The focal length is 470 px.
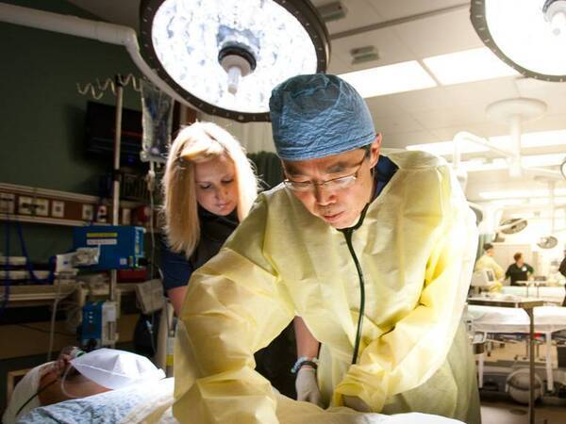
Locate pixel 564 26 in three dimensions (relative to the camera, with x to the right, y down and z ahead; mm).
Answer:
(538, -354, 893)

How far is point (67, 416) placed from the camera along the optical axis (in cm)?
105

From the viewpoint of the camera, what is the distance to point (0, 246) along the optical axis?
9.09 feet

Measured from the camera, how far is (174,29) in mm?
881

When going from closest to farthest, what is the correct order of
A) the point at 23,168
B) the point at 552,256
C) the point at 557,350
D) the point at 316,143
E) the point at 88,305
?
1. the point at 316,143
2. the point at 88,305
3. the point at 23,168
4. the point at 557,350
5. the point at 552,256

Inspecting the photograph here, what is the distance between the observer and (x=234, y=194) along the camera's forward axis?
1.44 m

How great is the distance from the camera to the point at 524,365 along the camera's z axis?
13.7ft

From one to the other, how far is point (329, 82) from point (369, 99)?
11.8ft

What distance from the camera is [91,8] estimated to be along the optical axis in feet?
10.3

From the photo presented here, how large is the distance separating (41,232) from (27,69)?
1.03 meters

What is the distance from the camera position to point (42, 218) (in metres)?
2.89

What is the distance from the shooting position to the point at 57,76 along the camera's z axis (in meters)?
3.10

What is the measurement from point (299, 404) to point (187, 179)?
0.74 metres

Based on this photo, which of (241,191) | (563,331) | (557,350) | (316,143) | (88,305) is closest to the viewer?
(316,143)

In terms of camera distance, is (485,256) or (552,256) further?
(552,256)

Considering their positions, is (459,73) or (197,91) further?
(459,73)

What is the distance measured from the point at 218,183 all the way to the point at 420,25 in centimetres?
217

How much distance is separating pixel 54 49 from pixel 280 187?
109 inches

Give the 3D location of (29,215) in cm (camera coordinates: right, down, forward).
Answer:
(-153, 2, 282)

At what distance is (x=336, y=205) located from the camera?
828 millimetres

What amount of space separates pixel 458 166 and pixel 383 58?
141 centimetres

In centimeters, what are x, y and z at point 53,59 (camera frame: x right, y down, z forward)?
(-151, -100, 307)

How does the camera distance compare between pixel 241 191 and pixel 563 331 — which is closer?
pixel 241 191
